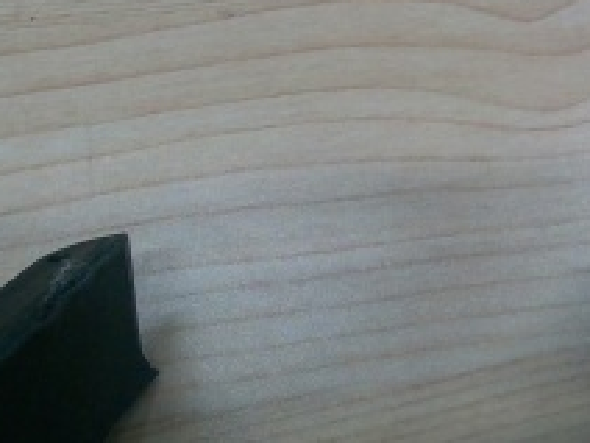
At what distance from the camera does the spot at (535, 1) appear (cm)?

13.4

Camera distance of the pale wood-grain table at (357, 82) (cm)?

12.6

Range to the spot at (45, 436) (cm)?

6.7

